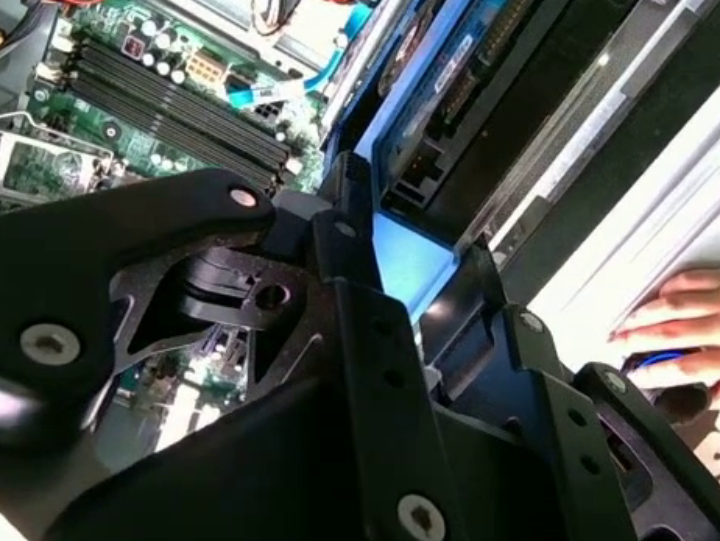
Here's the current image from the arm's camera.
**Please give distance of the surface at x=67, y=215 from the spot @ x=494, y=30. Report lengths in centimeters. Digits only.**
9.4

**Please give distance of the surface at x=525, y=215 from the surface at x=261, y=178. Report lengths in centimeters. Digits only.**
19.7

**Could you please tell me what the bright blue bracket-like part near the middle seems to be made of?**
It seems to be made of plastic.

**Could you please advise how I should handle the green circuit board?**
Gently, by its edges, with power off

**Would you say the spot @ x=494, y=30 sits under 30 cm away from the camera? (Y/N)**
Y

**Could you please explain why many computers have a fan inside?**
A fan moves air through the computer to carry heat away from its parts.

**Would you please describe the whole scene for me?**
A black gripper reaches into what looks like an open computer case, with its jaws around a bright blue part. A green circuit board with dark slots is at the upper left. Part of a person's hand is visible at the right edge.

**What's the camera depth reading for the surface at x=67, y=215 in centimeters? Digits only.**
8.4

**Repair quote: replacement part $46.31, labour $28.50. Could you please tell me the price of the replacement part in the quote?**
$46.31

